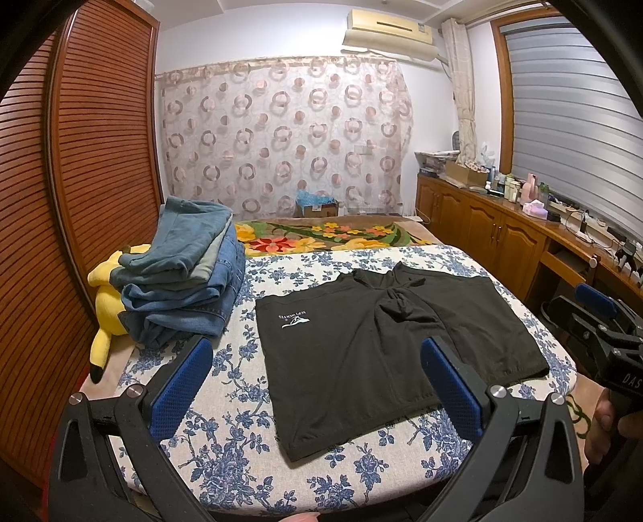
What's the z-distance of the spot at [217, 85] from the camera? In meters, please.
1.51 meters
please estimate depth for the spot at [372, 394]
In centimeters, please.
23 centimeters
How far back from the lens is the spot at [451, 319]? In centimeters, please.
32 centimeters
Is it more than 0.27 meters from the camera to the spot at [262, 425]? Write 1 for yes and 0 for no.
0
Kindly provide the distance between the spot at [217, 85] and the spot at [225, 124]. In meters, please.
0.37 meters
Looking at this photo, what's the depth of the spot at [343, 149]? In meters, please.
1.90 meters
